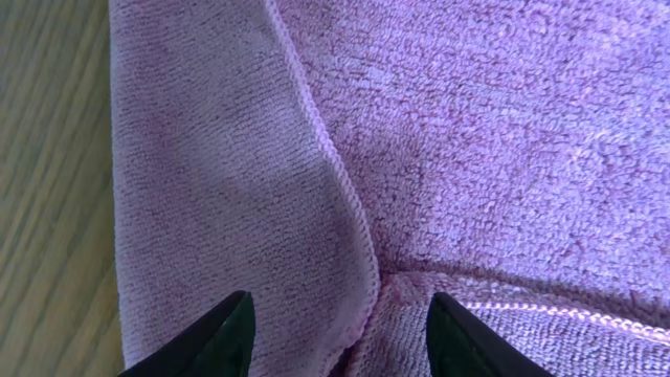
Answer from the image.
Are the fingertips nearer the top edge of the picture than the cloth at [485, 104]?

No

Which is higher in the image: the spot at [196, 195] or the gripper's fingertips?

The spot at [196, 195]

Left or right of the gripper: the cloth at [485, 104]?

Right

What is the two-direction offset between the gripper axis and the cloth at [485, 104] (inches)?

Right 1.9 in and up 1.9 in

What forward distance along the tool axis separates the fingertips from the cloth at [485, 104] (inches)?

Approximately 1.6 in

